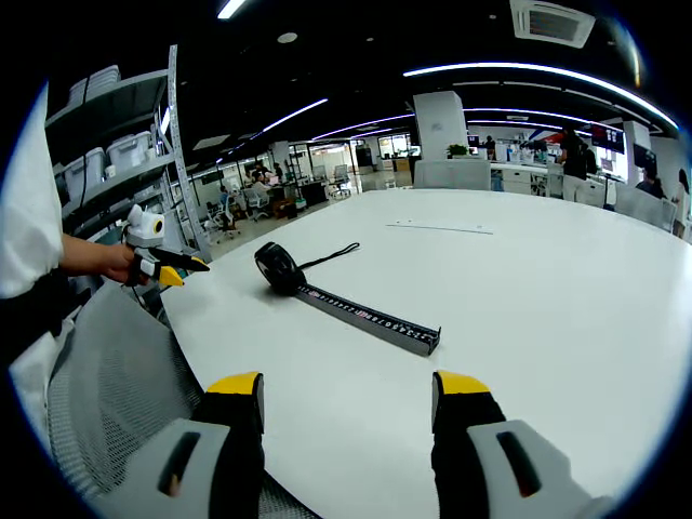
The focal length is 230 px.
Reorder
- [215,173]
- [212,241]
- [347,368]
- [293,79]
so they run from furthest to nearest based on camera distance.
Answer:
[215,173] > [212,241] > [293,79] > [347,368]

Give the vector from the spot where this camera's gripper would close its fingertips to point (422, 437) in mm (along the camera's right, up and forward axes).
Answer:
(54, -75, 15)

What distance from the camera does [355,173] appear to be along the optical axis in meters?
5.43

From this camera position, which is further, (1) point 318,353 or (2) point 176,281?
(2) point 176,281

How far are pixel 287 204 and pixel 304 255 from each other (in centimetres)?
432.3

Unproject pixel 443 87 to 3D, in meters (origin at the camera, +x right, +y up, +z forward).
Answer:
(2.123, 4.106, 3.614)

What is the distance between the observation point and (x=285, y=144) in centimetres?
526.3

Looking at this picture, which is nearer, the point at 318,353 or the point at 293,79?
the point at 318,353

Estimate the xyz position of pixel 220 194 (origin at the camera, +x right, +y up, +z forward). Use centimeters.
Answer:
(-327.7, 188.0, 488.0)

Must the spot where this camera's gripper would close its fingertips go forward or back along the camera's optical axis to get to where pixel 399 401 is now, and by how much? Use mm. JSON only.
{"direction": "forward", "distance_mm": 53}

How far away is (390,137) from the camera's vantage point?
514.6 cm

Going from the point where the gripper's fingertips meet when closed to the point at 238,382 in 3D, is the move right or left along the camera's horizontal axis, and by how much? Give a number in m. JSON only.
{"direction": "left", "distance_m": 0.054}

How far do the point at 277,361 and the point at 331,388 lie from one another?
0.269 ft

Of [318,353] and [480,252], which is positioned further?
[480,252]

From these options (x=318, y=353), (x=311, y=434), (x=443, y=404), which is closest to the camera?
(x=443, y=404)

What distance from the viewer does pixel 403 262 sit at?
418mm

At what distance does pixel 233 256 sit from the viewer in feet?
2.17

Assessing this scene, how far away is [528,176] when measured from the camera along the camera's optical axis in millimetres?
2094

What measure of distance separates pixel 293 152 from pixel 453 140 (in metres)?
4.00

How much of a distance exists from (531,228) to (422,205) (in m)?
0.41

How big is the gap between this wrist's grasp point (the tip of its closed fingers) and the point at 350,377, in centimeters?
10.1

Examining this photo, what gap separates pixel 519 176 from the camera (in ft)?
7.16

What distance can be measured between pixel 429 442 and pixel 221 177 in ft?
21.14

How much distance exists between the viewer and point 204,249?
100.5 centimetres

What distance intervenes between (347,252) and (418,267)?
17.7 cm

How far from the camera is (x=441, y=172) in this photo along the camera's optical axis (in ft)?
3.52

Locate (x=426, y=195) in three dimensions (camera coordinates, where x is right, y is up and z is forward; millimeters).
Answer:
(345, 330, 950)
